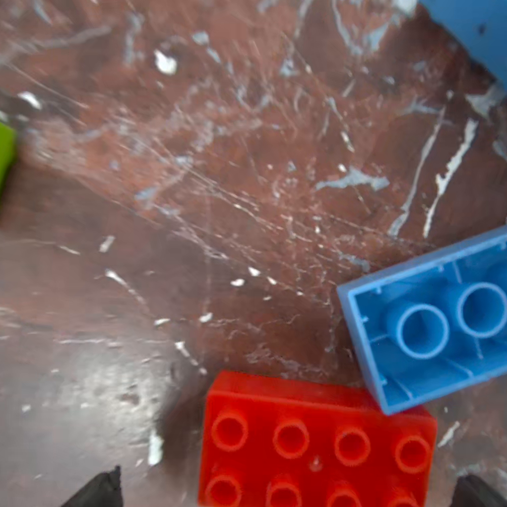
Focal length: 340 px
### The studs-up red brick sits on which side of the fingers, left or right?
Right

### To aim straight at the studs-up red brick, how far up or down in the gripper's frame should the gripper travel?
Up 0.4 in

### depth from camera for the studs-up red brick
Approximately 3.7 in

